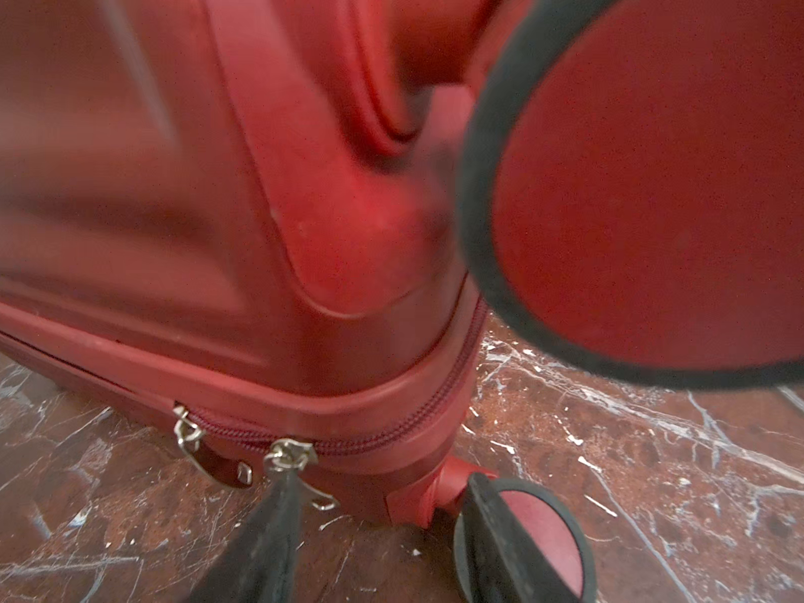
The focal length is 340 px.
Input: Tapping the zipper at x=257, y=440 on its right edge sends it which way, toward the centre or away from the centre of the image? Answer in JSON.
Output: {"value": "away from the centre"}
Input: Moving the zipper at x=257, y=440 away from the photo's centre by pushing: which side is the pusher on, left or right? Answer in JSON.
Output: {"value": "right"}
